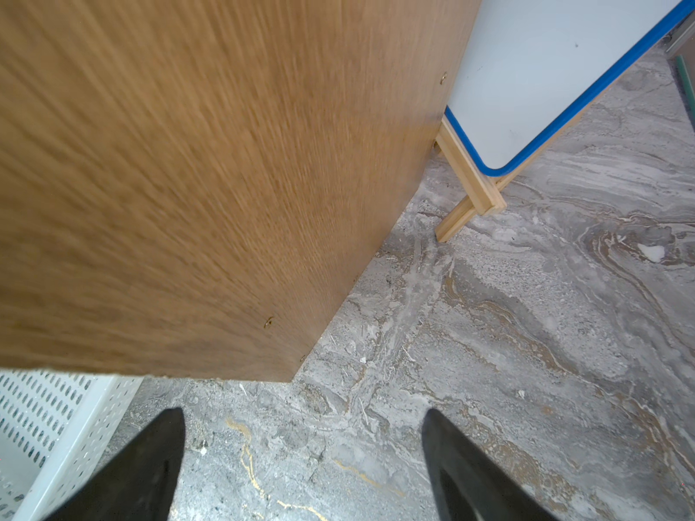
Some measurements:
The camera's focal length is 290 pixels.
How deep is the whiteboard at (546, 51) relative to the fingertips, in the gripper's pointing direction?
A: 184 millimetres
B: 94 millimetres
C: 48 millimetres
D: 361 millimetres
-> A
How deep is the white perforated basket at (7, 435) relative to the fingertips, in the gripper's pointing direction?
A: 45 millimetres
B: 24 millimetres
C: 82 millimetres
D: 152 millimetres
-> D
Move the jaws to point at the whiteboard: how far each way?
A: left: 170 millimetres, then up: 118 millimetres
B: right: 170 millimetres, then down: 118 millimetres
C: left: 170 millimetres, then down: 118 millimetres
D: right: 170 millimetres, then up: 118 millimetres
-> D
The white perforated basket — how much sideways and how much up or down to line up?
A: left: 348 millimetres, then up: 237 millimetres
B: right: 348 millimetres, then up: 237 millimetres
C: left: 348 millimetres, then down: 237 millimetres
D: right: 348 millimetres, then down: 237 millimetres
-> C
